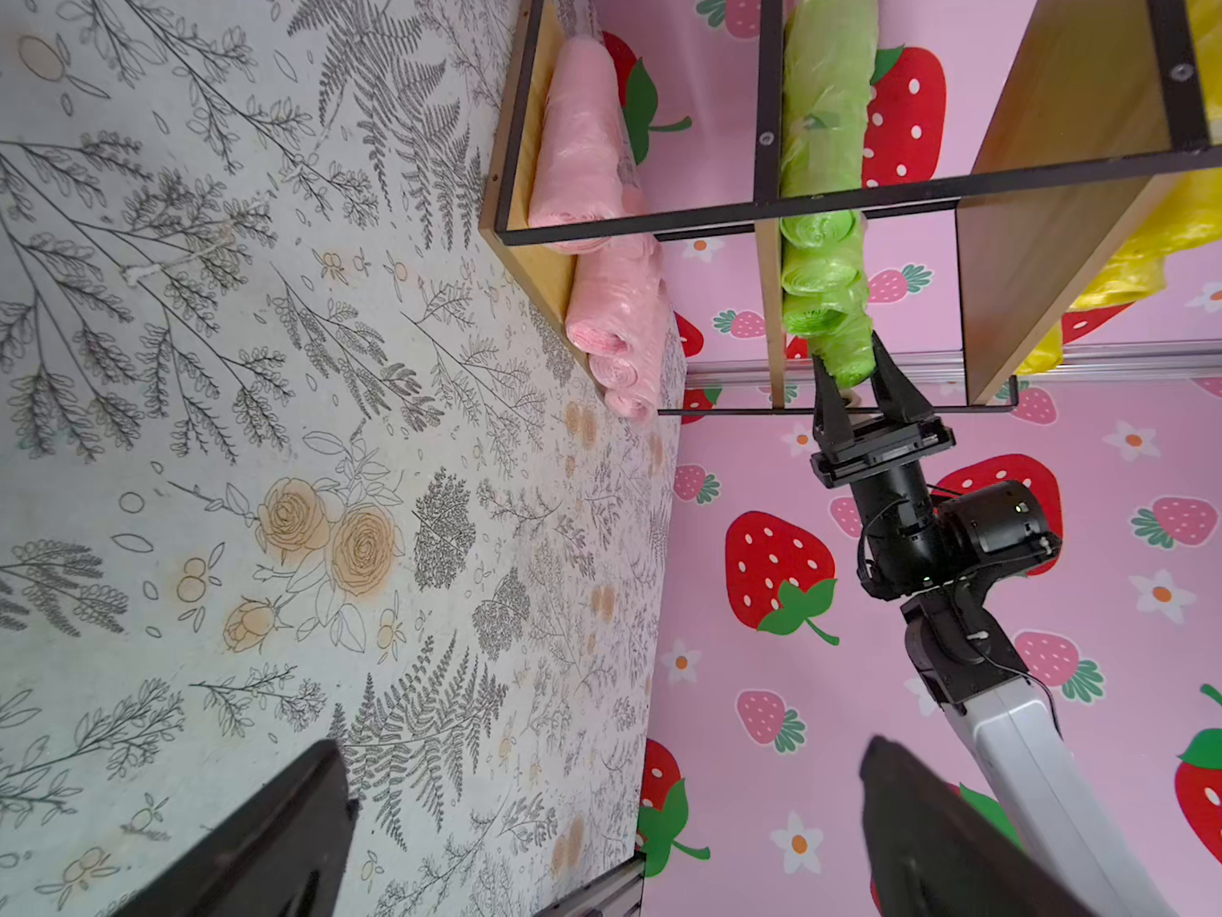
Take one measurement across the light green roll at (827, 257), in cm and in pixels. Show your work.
Actual size ≈ 5.7 cm
Edges: (781, 280), (863, 241)
Apparent size = sqrt((863 - 781)^2 + (280 - 241)^2) = 91 px
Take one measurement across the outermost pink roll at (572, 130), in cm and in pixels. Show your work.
Actual size ≈ 5.6 cm
Edges: (543, 131), (622, 130)
Apparent size = sqrt((622 - 543)^2 + (131 - 130)^2) = 79 px
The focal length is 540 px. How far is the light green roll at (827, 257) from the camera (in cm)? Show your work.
Distance = focal length * actual size / apparent size = 540 * 5.7 / 91 = 33.8 cm
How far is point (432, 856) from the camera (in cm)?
29.1
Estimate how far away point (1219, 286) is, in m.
0.686
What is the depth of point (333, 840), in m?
0.080
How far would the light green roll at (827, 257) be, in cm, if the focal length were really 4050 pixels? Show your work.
Distance = focal length * actual size / apparent size = 4050 * 5.7 / 91 = 253.7 cm
